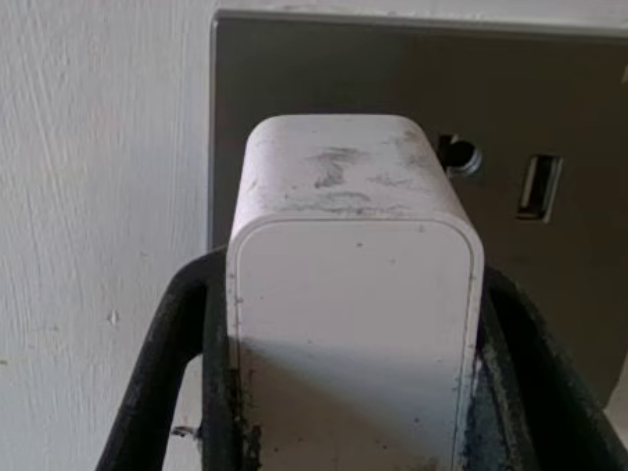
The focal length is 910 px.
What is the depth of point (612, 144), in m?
0.166
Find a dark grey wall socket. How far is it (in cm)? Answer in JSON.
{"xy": [557, 111], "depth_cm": 16.2}
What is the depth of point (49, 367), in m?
0.204
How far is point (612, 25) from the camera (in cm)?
16.6
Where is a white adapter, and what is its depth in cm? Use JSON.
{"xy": [354, 243], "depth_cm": 10.4}
